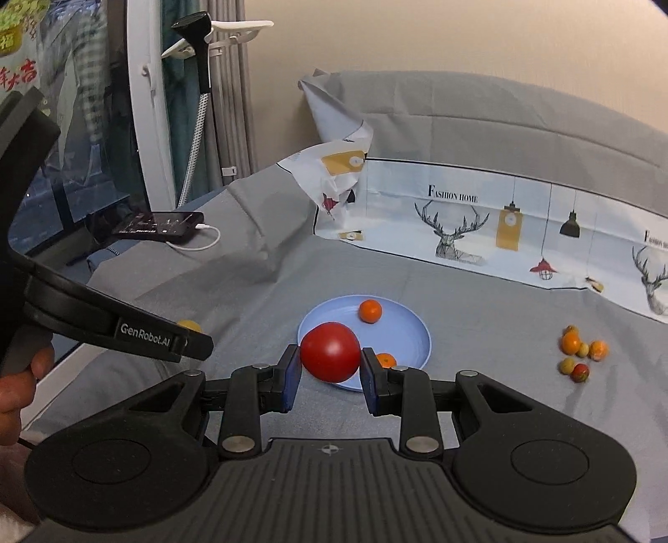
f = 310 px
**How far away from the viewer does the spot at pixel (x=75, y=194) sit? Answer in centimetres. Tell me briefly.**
The spot at pixel (x=75, y=194) lies at roughly 171.7 cm from the camera.

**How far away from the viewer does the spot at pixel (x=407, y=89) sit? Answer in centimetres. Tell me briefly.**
The spot at pixel (x=407, y=89) lies at roughly 66.2 cm from the camera.

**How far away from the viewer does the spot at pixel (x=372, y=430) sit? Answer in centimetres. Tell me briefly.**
The spot at pixel (x=372, y=430) lies at roughly 34.3 cm from the camera.

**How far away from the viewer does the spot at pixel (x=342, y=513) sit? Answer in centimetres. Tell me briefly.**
The spot at pixel (x=342, y=513) lies at roughly 4.0 cm from the camera.

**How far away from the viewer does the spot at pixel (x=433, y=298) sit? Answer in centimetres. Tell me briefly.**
The spot at pixel (x=433, y=298) lies at roughly 55.8 cm from the camera.

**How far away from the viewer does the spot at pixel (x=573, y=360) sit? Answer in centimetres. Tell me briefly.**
The spot at pixel (x=573, y=360) lies at roughly 37.7 cm from the camera.

